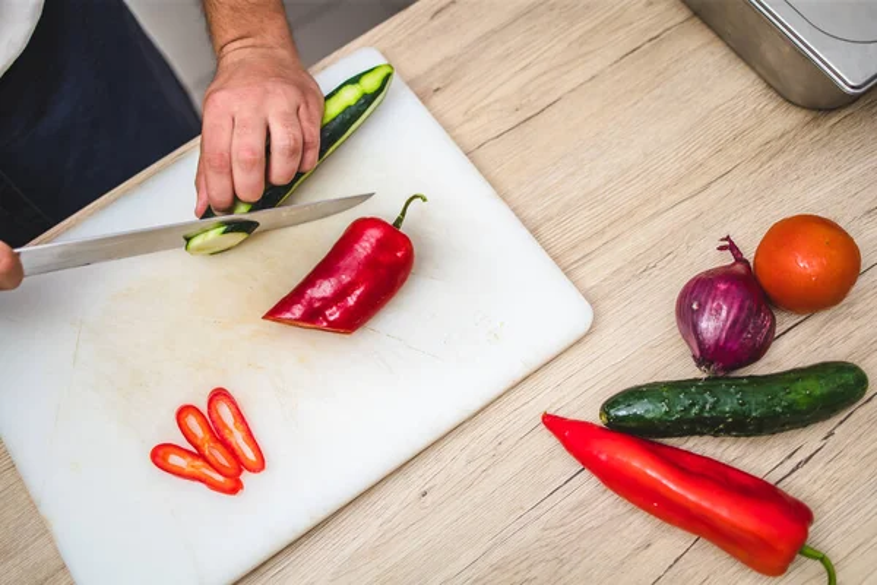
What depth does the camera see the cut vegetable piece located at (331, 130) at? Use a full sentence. The camera is separated from the cut vegetable piece located at (331, 130) by 788 millimeters.
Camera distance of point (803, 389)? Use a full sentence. In this image, the depth of point (803, 389) is roughly 689 millimeters.
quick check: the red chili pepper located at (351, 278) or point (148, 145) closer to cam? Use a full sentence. Comparing the red chili pepper located at (351, 278) with point (148, 145), the nearer to the camera is the red chili pepper located at (351, 278).
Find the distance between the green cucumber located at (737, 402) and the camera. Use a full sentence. The estimated depth of the green cucumber located at (737, 402) from the camera is 692 millimeters.
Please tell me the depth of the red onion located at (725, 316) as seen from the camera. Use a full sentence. The red onion located at (725, 316) has a depth from the camera of 703 millimeters.
